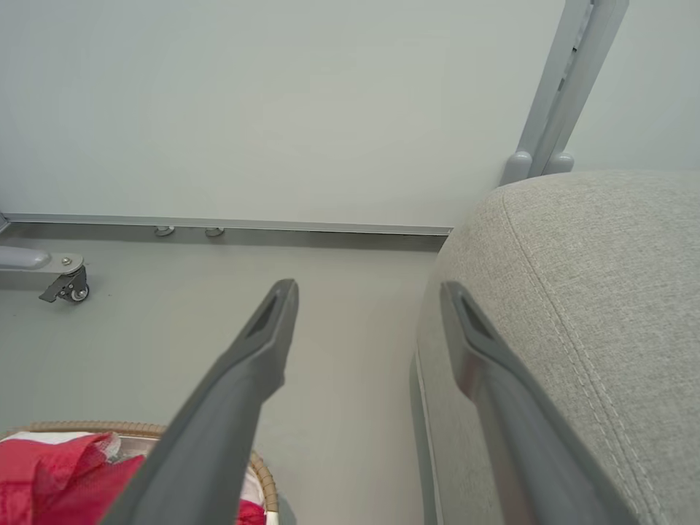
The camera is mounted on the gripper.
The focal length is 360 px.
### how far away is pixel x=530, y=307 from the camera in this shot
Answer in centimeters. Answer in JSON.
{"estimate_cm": 23.0}

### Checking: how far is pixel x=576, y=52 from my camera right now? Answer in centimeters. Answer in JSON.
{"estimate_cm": 47.0}

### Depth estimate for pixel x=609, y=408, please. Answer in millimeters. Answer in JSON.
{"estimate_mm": 170}

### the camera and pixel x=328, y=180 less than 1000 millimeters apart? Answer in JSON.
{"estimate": true}

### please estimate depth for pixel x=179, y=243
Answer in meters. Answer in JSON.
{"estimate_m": 0.746}

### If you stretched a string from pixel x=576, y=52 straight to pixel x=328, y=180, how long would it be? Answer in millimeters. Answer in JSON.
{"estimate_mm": 402}

